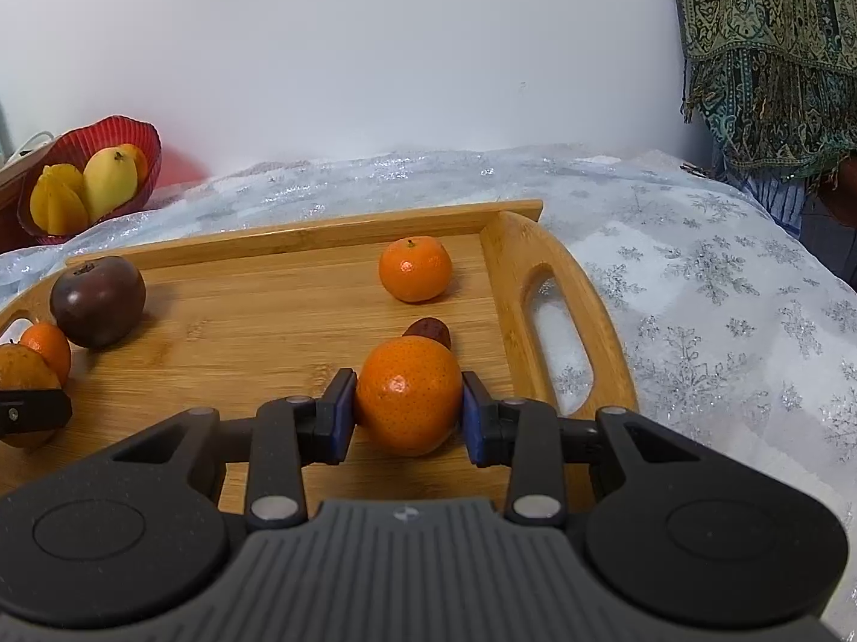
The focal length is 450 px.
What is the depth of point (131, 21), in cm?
48.0
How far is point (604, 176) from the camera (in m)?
0.39
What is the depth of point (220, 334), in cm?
22.8
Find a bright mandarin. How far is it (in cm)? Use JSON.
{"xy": [409, 396], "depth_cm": 11.8}
